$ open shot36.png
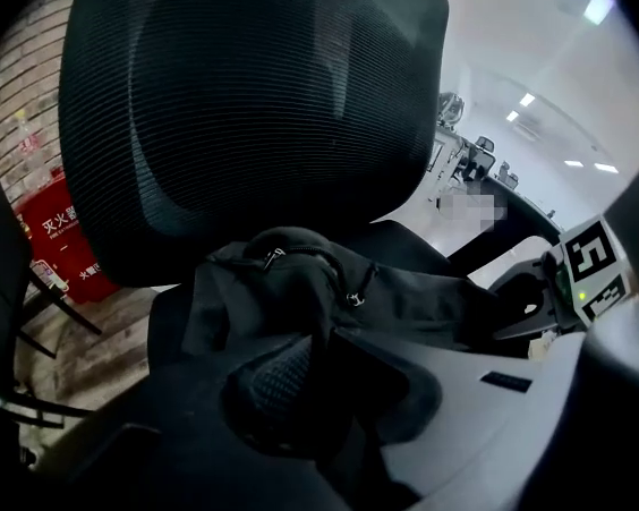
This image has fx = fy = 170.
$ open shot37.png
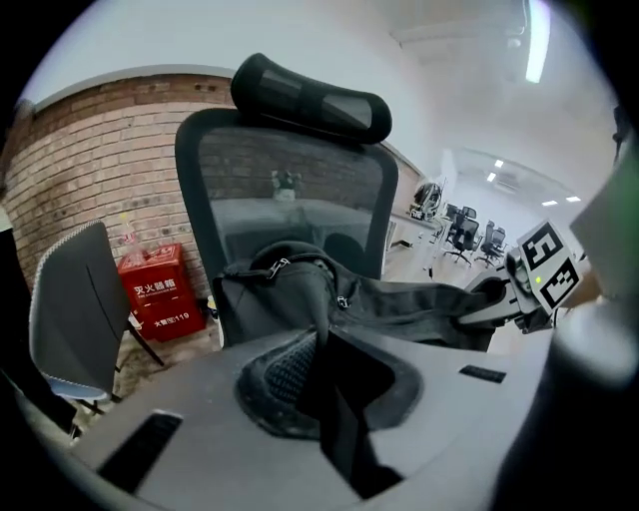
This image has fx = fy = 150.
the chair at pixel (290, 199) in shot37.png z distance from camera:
27 centimeters.
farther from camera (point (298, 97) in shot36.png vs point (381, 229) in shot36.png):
Point (381, 229) in shot36.png.
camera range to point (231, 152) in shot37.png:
20 centimeters.
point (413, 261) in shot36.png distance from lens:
28 centimeters.
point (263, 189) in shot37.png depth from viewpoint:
24 centimeters.
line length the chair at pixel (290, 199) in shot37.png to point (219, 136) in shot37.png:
17 centimeters.
